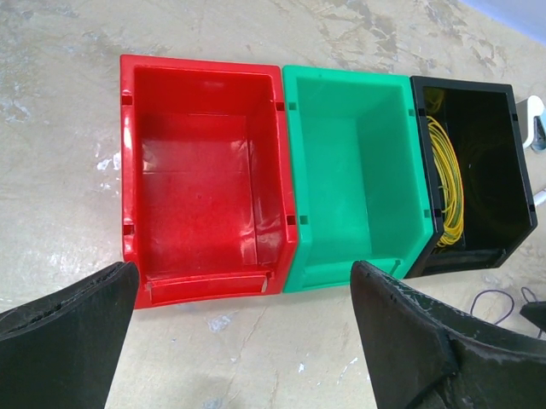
Would the black bin at pixel (475, 114) sit on the right once the photo is rotated through 180 degrees? Format: JSON
Answer: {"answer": "no"}
If this photo were rotated a quarter turn anticlockwise, which part would the black bin at pixel (475, 114) end up in, bottom or top? Format: JSON
Answer: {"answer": "top"}
